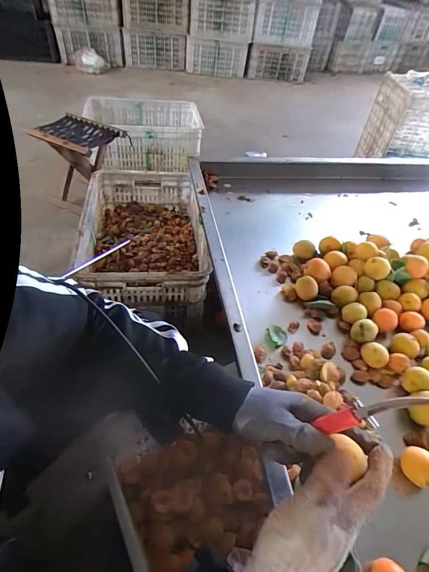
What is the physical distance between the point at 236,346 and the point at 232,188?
53.7cm

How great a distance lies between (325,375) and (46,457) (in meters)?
0.425

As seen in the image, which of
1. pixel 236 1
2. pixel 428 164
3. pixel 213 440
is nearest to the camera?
pixel 213 440

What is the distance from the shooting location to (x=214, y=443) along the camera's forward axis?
0.823m

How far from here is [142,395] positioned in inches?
15.20

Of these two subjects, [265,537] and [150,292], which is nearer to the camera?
[265,537]

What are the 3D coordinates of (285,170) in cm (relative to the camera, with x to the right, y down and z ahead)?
(20.6, -33.4, 99.5)

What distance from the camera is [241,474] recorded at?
0.761 meters

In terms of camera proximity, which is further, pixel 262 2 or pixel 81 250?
pixel 262 2

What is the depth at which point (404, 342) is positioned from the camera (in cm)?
59.9

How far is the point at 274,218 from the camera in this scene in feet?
2.911

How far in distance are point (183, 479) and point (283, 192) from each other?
77.0 cm

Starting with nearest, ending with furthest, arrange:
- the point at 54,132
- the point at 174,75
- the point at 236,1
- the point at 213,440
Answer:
the point at 213,440 < the point at 54,132 < the point at 236,1 < the point at 174,75

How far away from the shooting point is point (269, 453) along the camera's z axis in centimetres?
36.1

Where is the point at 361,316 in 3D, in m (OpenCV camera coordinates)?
(0.268, 0.056, 0.629)

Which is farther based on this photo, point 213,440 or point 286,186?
point 286,186

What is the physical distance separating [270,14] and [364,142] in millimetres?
1209

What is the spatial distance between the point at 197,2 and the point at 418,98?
1.562 metres

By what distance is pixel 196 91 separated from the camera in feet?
7.563

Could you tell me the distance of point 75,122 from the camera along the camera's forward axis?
4.370 feet

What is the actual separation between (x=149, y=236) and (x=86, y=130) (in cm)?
57.8

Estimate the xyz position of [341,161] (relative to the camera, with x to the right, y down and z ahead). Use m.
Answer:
(0.378, -0.370, 1.024)

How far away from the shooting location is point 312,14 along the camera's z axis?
2172 mm
